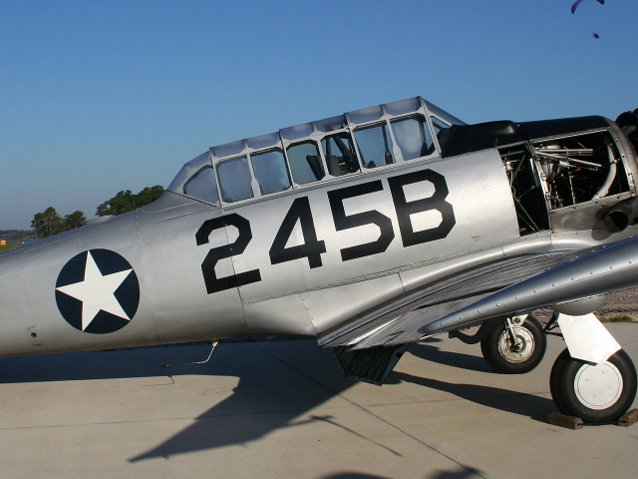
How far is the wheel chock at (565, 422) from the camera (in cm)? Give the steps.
Endpoints: (547, 416), (583, 425)
Physical span ≈ 33.4 cm
Apparent span = sqrt((583 - 547)^2 + (425 - 416)^2) = 37 px
Focal length ≈ 680 px
Distance from the camera = focal length * physical span / apparent span = 680 * 33.4 / 37 = 613.8 cm
